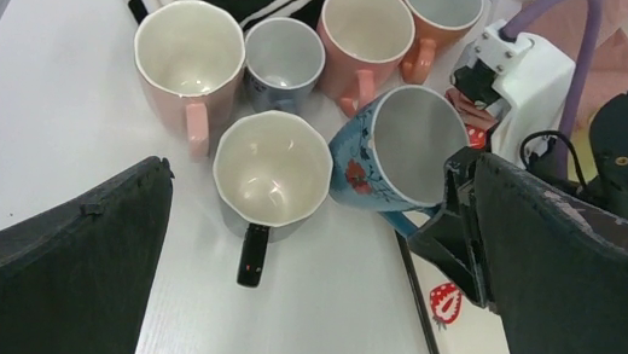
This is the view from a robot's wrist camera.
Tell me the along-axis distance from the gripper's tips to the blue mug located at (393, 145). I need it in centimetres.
approximately 15.2 cm
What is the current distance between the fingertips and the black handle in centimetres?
approximately 21.4 cm
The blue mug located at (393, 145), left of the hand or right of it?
right
